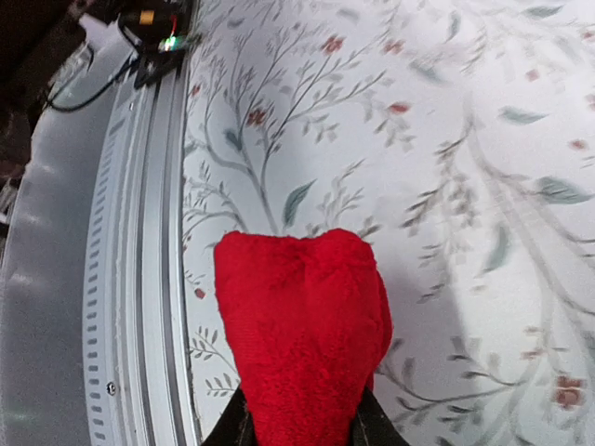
- Report the depth value at the point at (x=480, y=331). In cm, please.
- Around 11 cm.
- depth from camera for the point at (x=229, y=222)
In cm, please.
- Around 19 cm.
- Give me the range from the camera to the point at (x=393, y=252). In cm, please.
- Around 14 cm.
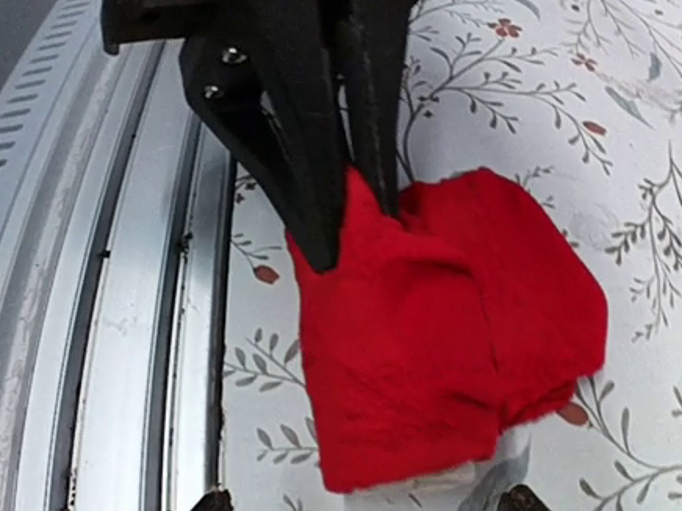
- Report the depth value at the point at (x=412, y=449). In cm, please.
- Around 10 cm.
- depth from camera for the point at (x=615, y=92)
In cm, please.
- Around 23 cm.
- Give me the range from the camera to the point at (x=337, y=464). In cm, please.
- Around 11 cm.
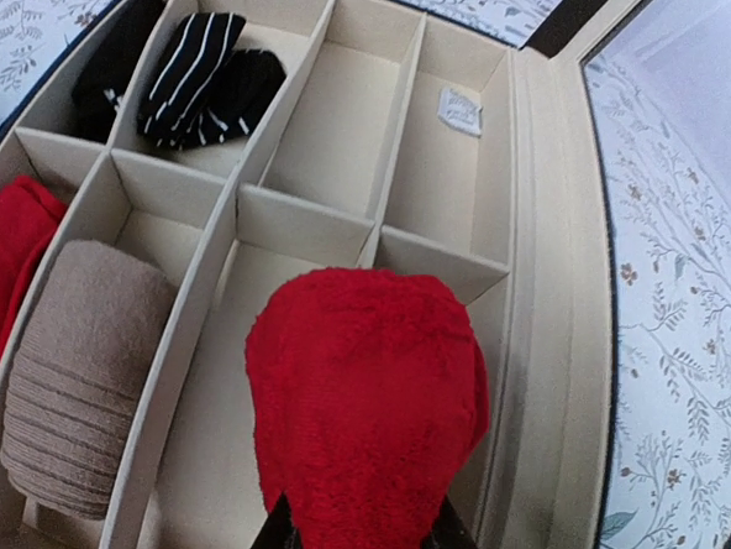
- Report the depth value at the point at (x=364, y=140). In cm, please.
- Around 24 cm.
- depth from camera for the point at (x=324, y=94)
In cm, please.
- Around 24 cm.
- Give me the range from the camera to the point at (x=710, y=294). In cm, please.
- Around 27 cm.
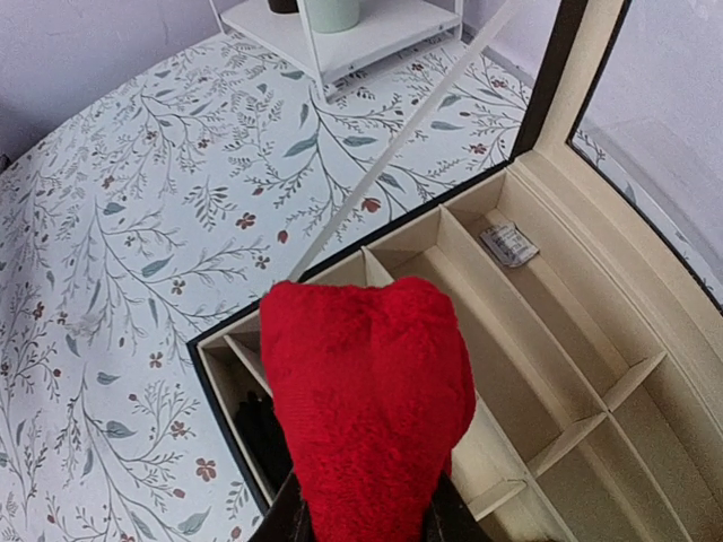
- Report the depth value at the point at (x=199, y=497). In cm, please.
- Around 21 cm.
- depth from camera for the point at (x=146, y=361)
In cm, please.
- Around 26 cm.
- Give me the range from the camera to the point at (x=314, y=172). In cm, please.
- Around 33 cm.
